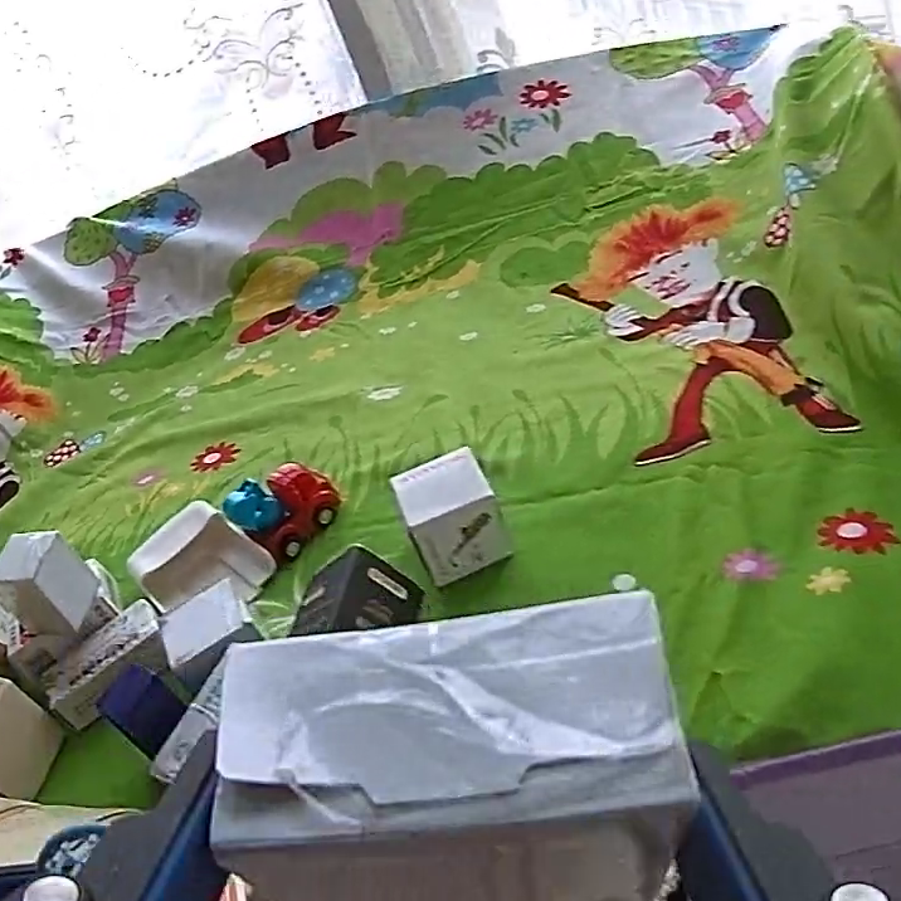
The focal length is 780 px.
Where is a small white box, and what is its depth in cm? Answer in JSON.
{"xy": [444, 500], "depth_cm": 34.4}
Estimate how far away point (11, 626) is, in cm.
38.6
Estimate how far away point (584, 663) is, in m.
0.103
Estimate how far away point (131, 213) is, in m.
0.709
